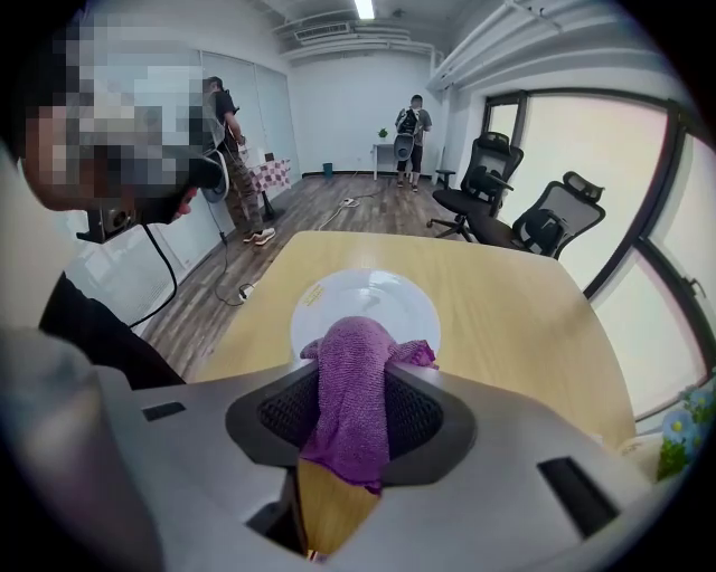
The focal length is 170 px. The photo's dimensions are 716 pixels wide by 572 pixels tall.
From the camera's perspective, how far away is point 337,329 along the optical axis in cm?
10.3

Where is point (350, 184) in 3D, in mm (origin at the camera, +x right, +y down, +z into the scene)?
(-25, -1877, 3059)

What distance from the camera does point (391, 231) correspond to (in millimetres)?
1757

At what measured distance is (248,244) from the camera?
175.8 cm

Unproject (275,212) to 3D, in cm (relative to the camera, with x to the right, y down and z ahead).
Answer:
(-114.4, -102.0, 232.4)

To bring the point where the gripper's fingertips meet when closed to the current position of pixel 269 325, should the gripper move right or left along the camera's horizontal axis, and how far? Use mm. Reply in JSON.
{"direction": "left", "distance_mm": 93}

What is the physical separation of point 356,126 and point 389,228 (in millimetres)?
2902

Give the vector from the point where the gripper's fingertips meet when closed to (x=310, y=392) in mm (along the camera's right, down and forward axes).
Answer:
(-15, 5, -29)

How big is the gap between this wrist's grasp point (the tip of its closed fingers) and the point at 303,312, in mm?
97

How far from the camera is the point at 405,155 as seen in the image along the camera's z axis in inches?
88.72

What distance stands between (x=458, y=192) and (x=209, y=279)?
2623 mm

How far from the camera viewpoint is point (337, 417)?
0.073m

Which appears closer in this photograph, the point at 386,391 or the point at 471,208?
the point at 386,391

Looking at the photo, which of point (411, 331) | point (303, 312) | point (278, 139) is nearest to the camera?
point (411, 331)

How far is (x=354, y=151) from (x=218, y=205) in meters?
3.041

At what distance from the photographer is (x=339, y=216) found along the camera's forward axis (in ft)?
6.837

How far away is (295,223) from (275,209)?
0.749 metres

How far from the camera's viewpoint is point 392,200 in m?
2.396

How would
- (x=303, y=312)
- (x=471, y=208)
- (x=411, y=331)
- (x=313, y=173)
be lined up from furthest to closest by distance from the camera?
(x=313, y=173) > (x=471, y=208) > (x=303, y=312) > (x=411, y=331)

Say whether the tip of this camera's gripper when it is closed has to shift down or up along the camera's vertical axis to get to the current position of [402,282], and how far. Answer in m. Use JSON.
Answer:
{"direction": "up", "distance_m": 0.051}

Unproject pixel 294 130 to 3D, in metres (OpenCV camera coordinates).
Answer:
(-1.290, -3.406, 2.965)

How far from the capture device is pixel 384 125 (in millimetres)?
2754

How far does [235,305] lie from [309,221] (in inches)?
51.97

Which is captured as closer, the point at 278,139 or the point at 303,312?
the point at 303,312

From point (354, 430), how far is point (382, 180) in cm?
389.1

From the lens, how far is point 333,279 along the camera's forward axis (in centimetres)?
21.8
